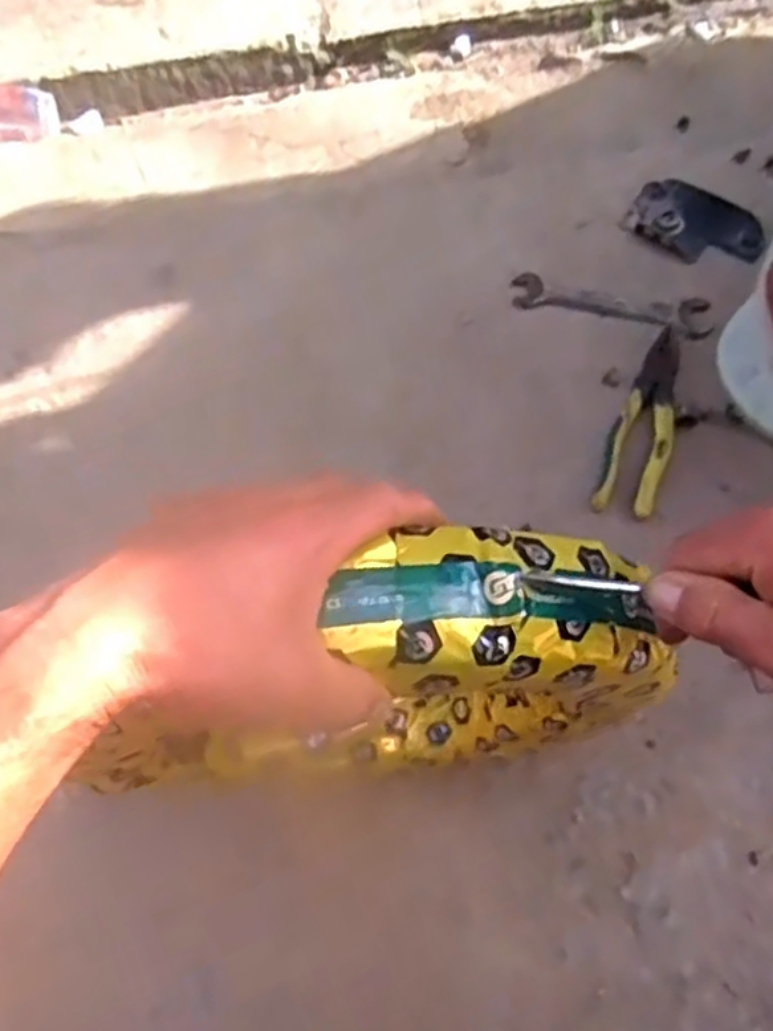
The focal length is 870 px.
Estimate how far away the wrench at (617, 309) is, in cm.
83.0
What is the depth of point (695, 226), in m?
0.850
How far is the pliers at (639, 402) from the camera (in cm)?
78.1
